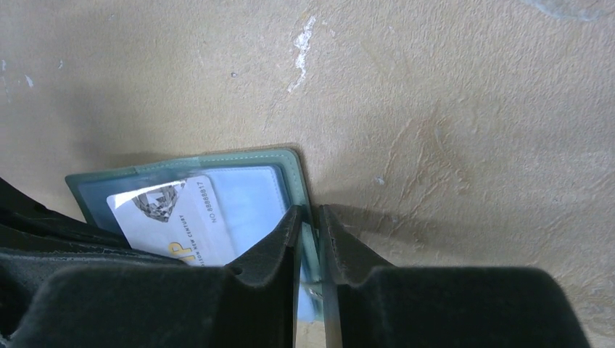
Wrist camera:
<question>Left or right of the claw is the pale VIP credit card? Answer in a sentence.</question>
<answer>Relative to the gripper, the pale VIP credit card is on the left.</answer>
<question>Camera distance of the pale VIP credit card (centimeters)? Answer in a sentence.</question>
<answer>The camera sees the pale VIP credit card at a depth of 17.0 cm.</answer>
